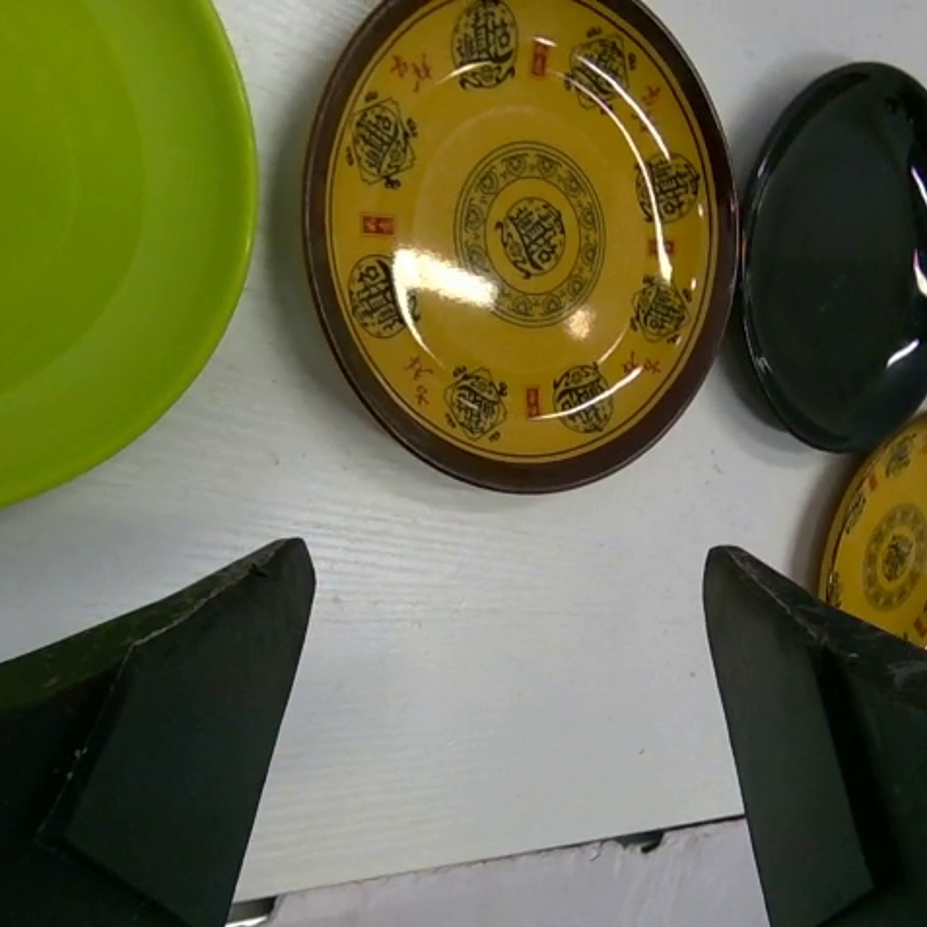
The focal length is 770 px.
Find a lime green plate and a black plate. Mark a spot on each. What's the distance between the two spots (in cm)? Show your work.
Lime green plate: at (90, 154), depth: about 16.5 cm
Black plate: at (854, 273), depth: about 31.9 cm
Offset across the image: about 23.3 cm
Depth offset = 31.9 - 16.5 = 15.4 cm
Distance = sqrt(offset across the image^2 + depth offset^2) = sqrt(23.3^2 + 15.4^2) = 27.9 cm
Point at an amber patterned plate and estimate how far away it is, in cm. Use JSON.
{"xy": [521, 199], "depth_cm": 23.1}
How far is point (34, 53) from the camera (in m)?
0.16
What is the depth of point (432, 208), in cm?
21.6
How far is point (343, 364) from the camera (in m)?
0.20
